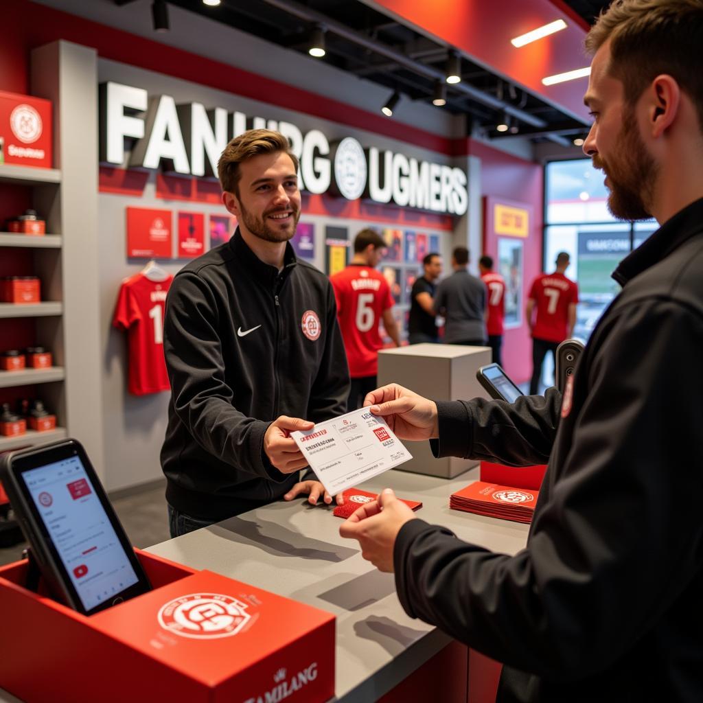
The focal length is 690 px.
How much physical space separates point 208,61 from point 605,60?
16.9 ft

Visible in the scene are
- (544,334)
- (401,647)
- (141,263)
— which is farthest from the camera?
(544,334)

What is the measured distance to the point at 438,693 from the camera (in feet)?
4.40

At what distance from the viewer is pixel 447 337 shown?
7.17 m

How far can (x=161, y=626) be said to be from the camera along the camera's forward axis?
3.08 feet

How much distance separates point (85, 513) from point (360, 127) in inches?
266

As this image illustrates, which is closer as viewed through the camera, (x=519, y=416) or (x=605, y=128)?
(x=605, y=128)

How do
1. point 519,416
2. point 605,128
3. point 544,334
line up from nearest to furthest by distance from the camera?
point 605,128 → point 519,416 → point 544,334

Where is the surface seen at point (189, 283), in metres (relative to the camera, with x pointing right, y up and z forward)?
(-0.43, 0.18, 1.86)

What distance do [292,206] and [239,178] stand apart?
18 cm

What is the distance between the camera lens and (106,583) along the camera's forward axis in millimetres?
1137

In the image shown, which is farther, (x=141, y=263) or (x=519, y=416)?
(x=141, y=263)

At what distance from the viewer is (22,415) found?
4266 millimetres

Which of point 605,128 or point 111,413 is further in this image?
point 111,413

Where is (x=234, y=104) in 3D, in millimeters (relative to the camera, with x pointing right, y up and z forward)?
(-960, 2030, 5684)

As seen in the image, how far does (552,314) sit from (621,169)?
24.9 ft

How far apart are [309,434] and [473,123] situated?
28.5 feet

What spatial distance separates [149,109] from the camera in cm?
488

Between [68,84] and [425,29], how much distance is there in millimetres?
2258

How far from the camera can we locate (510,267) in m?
10.6

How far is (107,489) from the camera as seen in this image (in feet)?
15.6

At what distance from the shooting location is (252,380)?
6.35 feet

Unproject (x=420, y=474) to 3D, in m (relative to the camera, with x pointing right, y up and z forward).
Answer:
(0.24, -0.43, 2.44)
